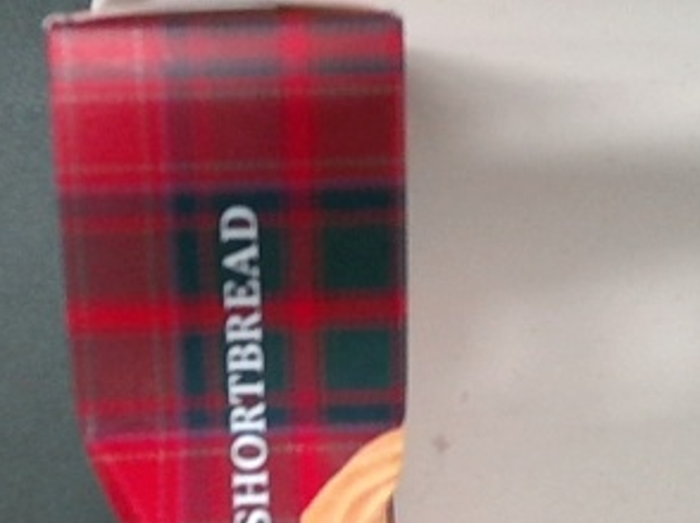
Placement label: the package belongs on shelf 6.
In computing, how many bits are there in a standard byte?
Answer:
Eight bits
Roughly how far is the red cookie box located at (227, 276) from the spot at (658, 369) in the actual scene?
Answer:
5.6 in.
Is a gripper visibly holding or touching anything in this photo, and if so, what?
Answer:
No gripper contact is visible
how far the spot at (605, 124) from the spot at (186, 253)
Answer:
5.2 in.
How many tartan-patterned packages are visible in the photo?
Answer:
There is one tartan-patterned package.
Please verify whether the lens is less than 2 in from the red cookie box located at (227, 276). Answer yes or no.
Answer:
No.
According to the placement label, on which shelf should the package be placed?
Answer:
Shelf 6
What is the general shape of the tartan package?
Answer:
Box-shaped, roughly rectangular
